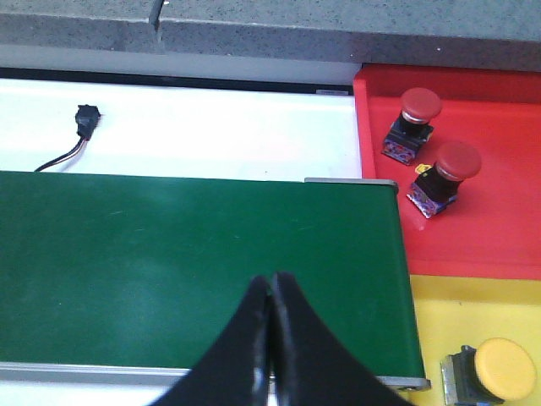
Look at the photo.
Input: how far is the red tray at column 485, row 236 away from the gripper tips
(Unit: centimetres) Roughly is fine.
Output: about 35 cm
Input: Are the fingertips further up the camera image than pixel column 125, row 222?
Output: no
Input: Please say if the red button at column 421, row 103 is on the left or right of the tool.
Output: right
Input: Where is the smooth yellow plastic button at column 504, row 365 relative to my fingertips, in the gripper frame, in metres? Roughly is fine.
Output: right 0.15 m, then down 0.12 m, then forward 0.11 m
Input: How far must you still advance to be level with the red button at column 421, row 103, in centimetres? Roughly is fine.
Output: about 29 cm
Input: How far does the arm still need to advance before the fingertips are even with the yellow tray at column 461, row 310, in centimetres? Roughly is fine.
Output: about 21 cm
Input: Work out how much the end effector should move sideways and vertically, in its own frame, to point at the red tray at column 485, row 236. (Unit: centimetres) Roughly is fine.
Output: right 20 cm, then down 11 cm
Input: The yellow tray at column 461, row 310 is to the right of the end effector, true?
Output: yes
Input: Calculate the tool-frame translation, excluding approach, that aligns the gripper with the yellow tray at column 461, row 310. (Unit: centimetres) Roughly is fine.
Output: right 16 cm, then down 15 cm
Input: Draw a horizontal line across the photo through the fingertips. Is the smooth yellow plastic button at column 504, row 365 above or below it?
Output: below
